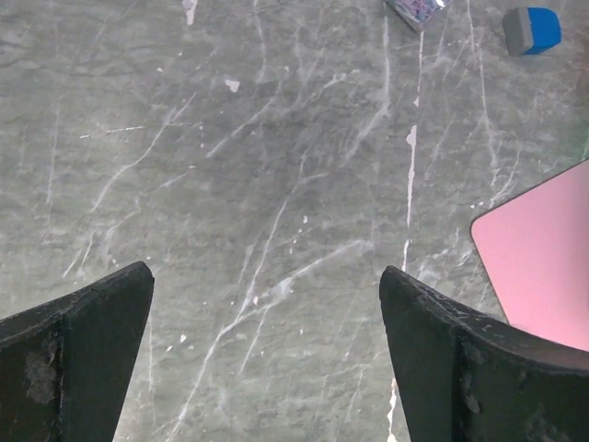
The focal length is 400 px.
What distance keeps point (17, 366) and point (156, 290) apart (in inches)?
10.19

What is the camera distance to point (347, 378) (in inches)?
13.88

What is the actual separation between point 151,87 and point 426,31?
277 millimetres

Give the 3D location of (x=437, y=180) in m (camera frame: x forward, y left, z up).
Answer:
(0.393, -0.140, 0.039)

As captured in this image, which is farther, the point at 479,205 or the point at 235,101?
the point at 479,205

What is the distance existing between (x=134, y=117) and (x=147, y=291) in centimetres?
23.4

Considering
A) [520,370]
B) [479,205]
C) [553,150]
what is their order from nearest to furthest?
[520,370], [479,205], [553,150]

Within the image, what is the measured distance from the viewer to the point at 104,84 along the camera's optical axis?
0.326 meters

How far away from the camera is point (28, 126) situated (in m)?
0.308

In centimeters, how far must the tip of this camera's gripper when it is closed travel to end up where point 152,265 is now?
20.3

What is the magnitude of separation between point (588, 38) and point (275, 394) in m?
0.512

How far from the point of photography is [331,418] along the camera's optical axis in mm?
346

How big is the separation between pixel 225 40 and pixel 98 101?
4.88 inches

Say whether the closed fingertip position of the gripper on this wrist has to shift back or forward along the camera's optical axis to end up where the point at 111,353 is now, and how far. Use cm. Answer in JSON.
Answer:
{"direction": "back", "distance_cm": 3.8}

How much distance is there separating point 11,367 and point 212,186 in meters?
0.276

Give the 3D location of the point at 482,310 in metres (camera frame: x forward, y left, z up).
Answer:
(0.392, -0.183, -0.088)

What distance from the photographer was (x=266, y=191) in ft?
1.151

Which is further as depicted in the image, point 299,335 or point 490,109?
point 490,109

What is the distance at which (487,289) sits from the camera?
39.5cm

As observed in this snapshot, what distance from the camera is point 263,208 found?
34.9 cm

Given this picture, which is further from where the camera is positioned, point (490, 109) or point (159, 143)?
point (490, 109)

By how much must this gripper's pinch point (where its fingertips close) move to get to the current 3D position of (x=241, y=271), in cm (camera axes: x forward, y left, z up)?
(19.0, 3.4, -2.4)

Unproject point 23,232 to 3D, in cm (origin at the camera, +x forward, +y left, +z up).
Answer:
(30.0, 21.2, -0.9)

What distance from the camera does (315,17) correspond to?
1.240 ft

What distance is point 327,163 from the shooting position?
1.203 ft

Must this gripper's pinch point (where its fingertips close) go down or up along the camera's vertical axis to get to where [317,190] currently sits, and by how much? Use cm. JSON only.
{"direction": "up", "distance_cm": 4.6}

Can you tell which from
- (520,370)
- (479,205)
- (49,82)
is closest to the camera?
(520,370)
